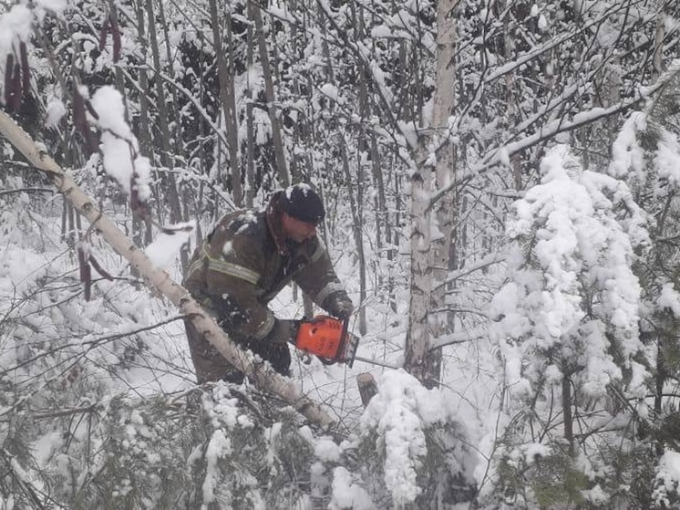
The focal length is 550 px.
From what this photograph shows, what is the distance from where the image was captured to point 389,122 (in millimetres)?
3814

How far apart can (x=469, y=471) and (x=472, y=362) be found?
168 cm

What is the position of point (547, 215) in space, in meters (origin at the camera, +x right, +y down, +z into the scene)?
(0.77, -0.15, 2.06)

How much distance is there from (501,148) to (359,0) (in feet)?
4.59

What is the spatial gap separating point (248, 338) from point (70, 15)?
227 inches

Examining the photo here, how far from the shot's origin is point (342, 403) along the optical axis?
136 inches

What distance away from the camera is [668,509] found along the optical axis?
6.58 feet

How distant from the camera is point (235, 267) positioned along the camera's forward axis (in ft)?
11.2

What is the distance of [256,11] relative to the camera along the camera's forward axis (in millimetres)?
6457

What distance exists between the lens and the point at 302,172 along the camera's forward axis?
30.2 feet

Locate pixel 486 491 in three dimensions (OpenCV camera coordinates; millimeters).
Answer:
(572, 923, 2162)

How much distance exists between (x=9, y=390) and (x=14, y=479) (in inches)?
19.6

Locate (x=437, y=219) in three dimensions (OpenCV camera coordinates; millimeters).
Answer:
(758, -278, 4316)

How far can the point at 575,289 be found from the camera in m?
1.93

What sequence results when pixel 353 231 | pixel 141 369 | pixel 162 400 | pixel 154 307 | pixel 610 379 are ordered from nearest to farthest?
1. pixel 610 379
2. pixel 162 400
3. pixel 141 369
4. pixel 154 307
5. pixel 353 231

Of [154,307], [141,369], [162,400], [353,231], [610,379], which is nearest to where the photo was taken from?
[610,379]

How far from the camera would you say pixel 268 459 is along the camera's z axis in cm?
246

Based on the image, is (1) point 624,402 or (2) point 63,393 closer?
(1) point 624,402

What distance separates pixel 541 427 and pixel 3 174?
3.77m

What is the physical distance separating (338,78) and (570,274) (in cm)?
744

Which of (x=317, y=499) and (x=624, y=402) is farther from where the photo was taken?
(x=317, y=499)

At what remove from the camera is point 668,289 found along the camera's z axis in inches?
86.2

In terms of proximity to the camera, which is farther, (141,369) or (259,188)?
(259,188)
